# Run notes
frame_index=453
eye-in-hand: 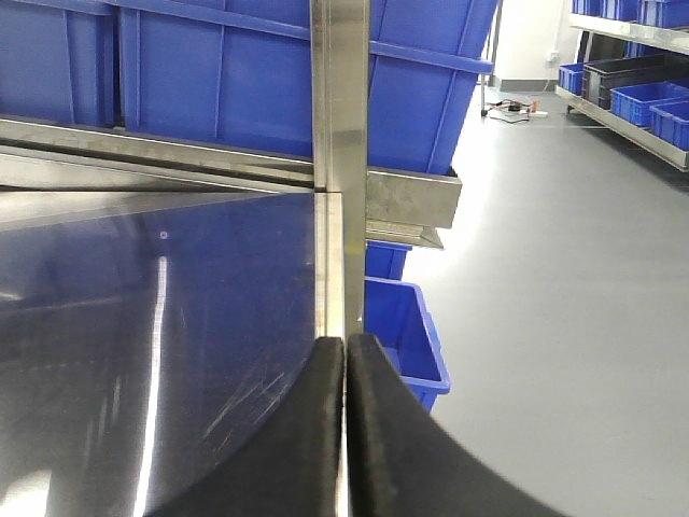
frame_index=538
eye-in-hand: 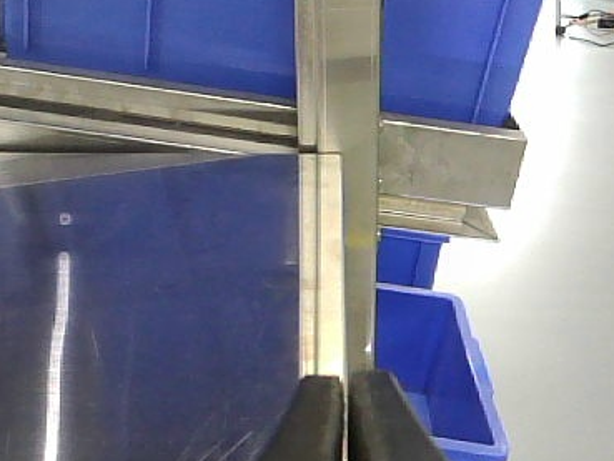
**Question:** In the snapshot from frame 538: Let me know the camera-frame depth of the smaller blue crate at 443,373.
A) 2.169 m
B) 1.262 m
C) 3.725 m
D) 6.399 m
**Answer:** B

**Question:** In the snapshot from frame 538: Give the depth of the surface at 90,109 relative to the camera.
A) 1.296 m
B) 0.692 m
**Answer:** B

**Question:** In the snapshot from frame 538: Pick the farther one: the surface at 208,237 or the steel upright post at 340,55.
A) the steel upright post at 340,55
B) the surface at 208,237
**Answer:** A

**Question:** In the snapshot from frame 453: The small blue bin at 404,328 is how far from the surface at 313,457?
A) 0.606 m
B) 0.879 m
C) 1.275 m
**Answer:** C

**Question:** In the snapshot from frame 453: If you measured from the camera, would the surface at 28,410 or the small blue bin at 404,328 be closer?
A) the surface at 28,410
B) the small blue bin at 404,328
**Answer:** A

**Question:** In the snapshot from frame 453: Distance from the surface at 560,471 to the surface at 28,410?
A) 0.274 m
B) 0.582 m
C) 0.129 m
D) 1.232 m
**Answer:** D

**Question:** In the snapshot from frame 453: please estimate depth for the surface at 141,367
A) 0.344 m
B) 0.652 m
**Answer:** A

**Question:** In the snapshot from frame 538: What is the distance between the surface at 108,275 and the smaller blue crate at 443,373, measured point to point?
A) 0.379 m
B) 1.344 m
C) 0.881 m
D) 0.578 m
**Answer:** C

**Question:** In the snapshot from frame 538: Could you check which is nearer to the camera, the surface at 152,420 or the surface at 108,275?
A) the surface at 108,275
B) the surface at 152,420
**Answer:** B

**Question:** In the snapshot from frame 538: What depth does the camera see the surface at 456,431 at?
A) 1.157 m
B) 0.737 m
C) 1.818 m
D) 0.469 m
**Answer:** A

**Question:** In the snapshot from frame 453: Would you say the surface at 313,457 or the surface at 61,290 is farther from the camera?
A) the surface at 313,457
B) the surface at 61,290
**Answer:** B

